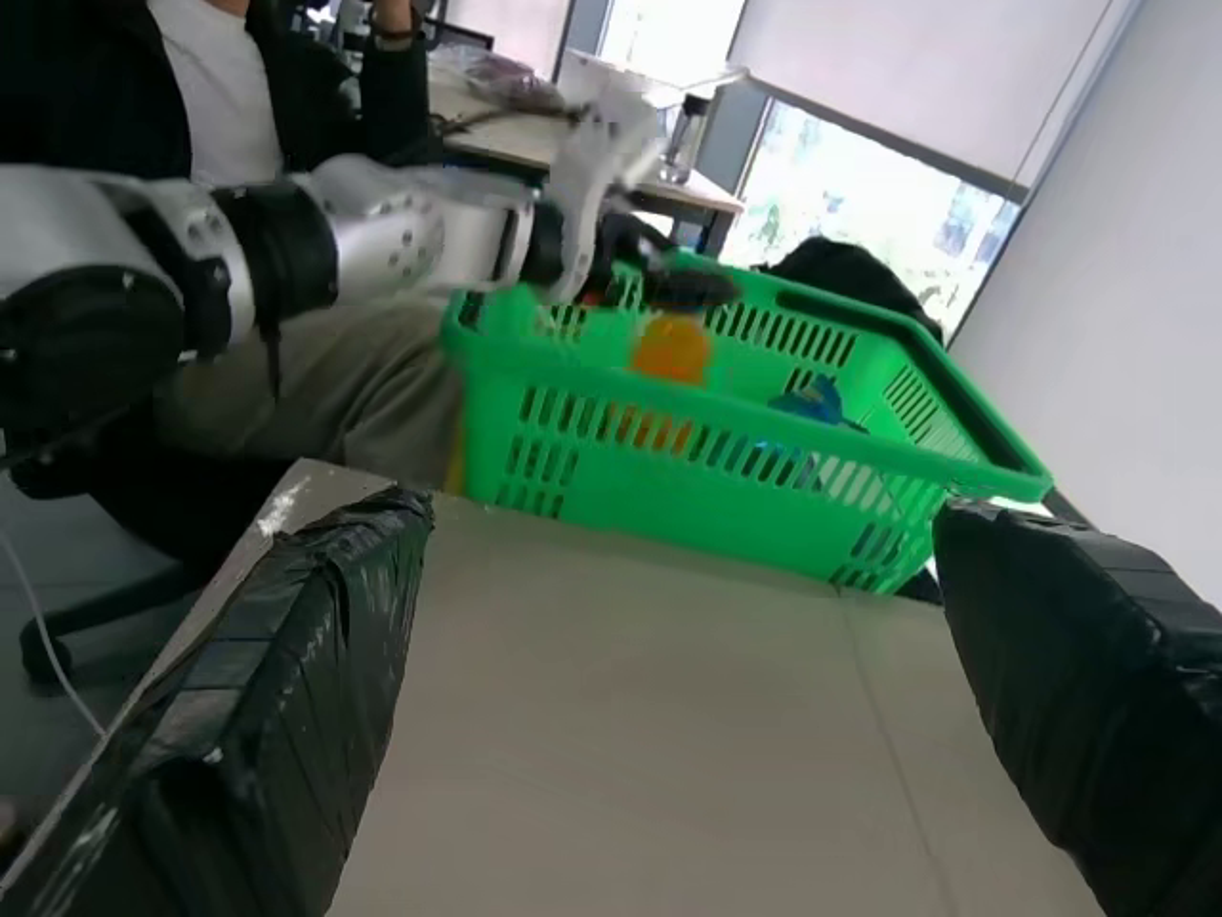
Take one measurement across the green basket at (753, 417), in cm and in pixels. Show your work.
Physical span ≈ 38.6 cm
Endpoints: (445, 346), (1050, 486)
Apparent span = √((1050 - 445)² + (486 - 346)²) = 621 px
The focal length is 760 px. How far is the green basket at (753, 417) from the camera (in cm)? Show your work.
Depth = focal length × physical span / apparent span = 760 × 38.6 / 621 = 47.2 cm
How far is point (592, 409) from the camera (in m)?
0.466
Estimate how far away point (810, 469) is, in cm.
48.7
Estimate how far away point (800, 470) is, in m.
0.488
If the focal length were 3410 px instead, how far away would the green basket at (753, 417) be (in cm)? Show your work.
Depth = focal length × physical span / apparent span = 3410 × 38.6 / 621 = 212.0 cm
